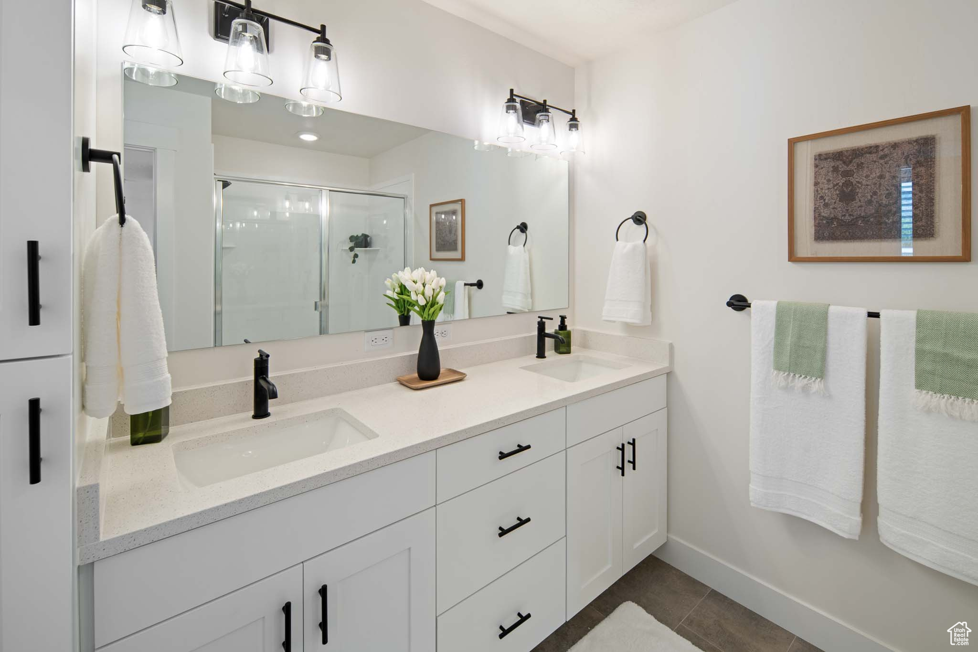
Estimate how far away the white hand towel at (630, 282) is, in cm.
208.6
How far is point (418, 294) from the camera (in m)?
1.728
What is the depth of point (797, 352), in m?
1.584
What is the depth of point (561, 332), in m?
2.271
